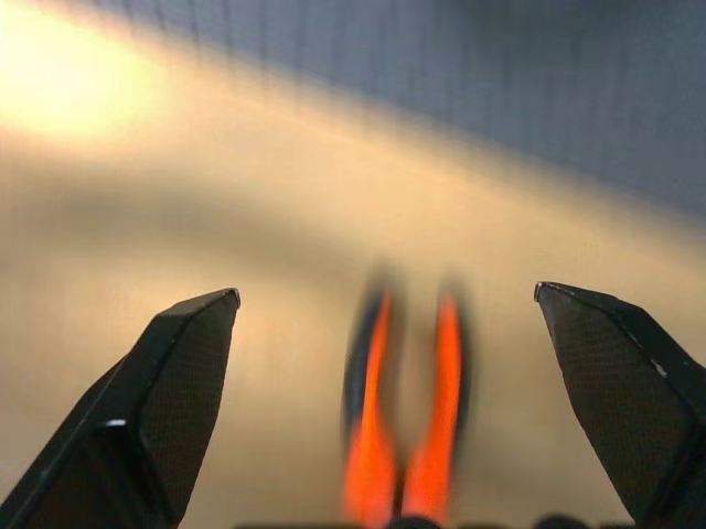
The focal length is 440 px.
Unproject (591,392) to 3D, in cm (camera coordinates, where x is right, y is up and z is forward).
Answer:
(4.6, -2.4, 8.2)

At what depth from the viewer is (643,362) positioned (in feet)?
0.224

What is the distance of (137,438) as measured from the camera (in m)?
0.060

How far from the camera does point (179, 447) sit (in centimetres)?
7.1

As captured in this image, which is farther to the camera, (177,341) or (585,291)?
(585,291)

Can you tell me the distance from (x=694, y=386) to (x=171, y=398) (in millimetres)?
79

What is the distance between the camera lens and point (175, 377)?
0.071m

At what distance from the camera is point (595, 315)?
8.1cm

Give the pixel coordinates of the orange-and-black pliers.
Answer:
(371, 465)

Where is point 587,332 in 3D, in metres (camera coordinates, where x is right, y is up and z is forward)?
(0.047, -0.013, 0.084)

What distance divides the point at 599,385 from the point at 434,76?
209mm

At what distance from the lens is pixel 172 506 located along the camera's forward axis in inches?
2.67

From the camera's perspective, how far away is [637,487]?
0.069 m

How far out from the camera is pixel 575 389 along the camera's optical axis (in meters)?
0.088

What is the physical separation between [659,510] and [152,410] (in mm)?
78
